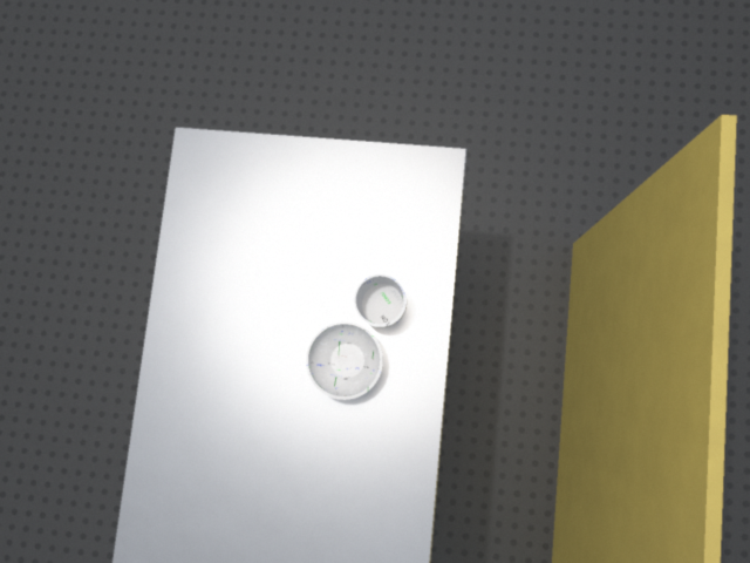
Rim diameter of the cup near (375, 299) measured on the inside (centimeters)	8
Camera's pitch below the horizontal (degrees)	81
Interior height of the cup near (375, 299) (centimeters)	7
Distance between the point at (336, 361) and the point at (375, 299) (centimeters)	12
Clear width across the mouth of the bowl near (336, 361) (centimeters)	12
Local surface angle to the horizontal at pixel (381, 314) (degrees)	0
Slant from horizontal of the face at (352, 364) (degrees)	0
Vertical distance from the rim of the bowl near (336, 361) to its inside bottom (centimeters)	5
